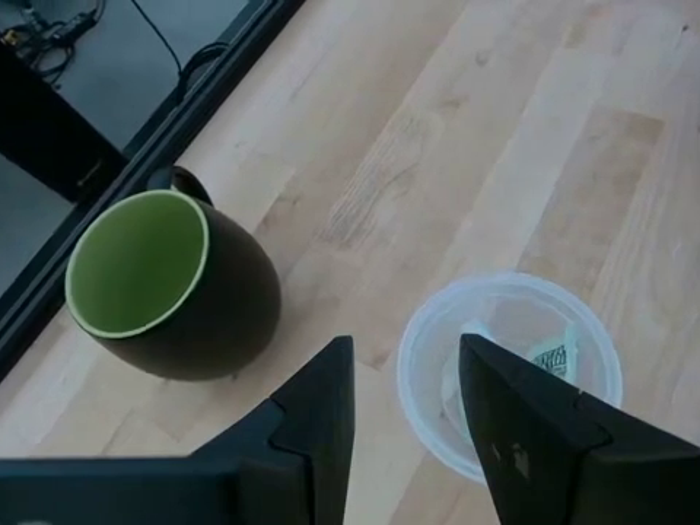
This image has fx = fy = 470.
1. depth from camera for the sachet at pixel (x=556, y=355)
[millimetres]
246 mm
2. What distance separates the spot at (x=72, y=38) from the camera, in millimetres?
2282 mm
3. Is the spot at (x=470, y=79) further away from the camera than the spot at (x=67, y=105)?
Nope
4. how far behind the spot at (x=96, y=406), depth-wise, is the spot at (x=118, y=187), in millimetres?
65 mm
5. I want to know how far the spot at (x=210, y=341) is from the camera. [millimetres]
253 mm
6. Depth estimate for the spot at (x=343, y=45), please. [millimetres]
442 mm
